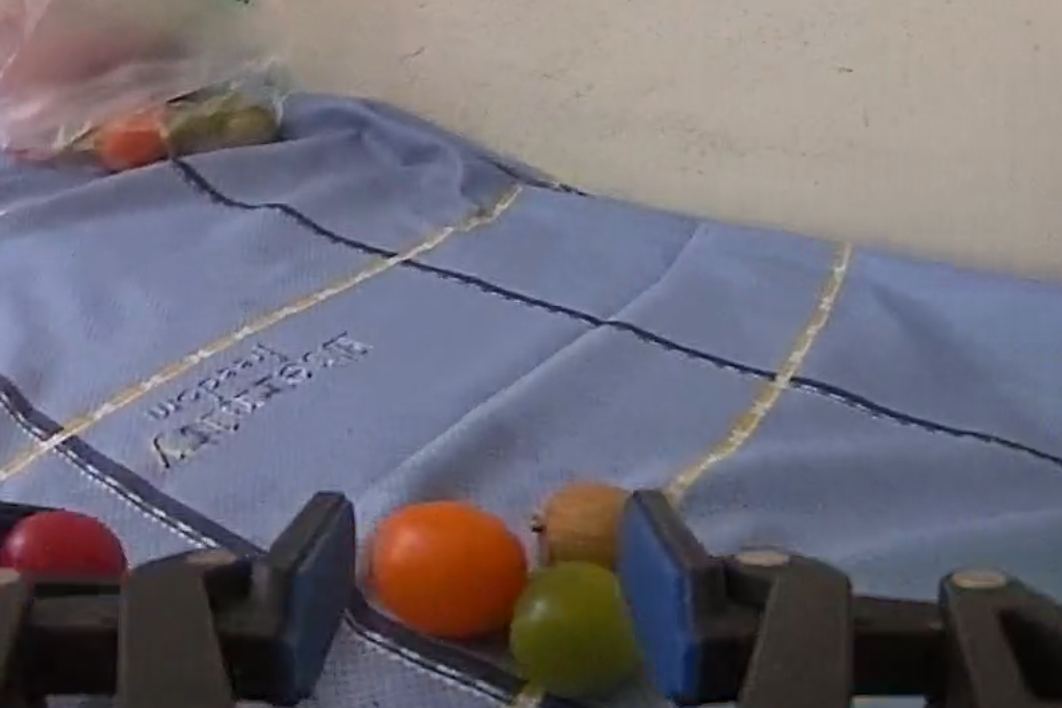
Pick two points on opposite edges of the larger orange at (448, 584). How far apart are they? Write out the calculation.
Real span ~ 2.8 cm
Opposite edges: (448, 502), (448, 637)
Apparent span = 637 - 502 = 135 px
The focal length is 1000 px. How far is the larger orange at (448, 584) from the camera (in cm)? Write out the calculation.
Depth = focal length * real span / apparent span = 1000 * 2.8 / 135 = 20.7 cm
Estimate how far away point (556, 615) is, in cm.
18.4
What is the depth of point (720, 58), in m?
0.39
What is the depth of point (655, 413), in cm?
29.0
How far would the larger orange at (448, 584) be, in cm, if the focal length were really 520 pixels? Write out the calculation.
Depth = focal length * real span / apparent span = 520 * 2.8 / 135 = 10.8 cm
